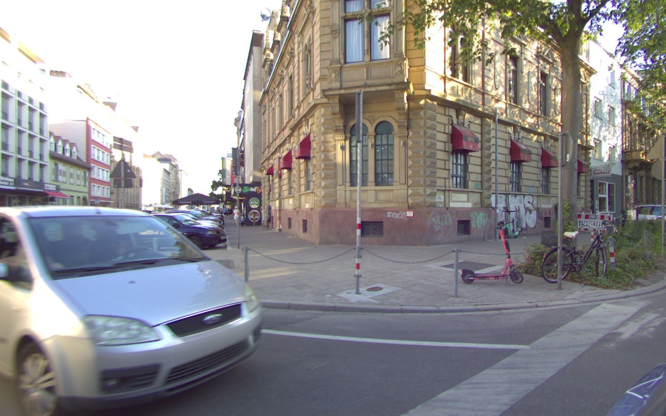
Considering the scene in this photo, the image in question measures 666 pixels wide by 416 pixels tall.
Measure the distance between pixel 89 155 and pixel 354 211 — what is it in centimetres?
6147

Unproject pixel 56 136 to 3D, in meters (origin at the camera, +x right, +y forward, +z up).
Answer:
(-37.34, 50.91, 9.26)

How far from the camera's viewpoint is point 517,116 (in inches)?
679

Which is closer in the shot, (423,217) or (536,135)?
(423,217)

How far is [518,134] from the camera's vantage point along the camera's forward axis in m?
17.2

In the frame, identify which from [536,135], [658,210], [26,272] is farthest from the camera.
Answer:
[658,210]

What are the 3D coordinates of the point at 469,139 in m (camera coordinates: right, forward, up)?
(5.04, 13.65, 2.41)

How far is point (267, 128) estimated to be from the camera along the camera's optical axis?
2830cm

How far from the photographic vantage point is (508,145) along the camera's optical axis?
54.4 feet

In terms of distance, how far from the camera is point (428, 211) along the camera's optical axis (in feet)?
41.3

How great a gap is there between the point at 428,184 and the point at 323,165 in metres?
3.79

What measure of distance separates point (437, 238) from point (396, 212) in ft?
5.35

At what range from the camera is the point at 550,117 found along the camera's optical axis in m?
19.6

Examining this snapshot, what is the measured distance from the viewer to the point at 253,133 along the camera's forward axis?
32142mm

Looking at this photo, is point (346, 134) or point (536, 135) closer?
point (346, 134)

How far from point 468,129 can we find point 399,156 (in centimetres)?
332

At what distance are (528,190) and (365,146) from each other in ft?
30.8

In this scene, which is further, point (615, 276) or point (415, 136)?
point (415, 136)

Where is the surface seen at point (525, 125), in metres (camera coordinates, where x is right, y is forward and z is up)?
(9.18, 17.62, 3.78)

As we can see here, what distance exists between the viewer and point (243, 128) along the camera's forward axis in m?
42.8

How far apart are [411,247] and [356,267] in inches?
143

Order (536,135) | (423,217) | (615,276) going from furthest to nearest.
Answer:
(536,135), (423,217), (615,276)

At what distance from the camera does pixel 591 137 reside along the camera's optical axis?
23558 mm
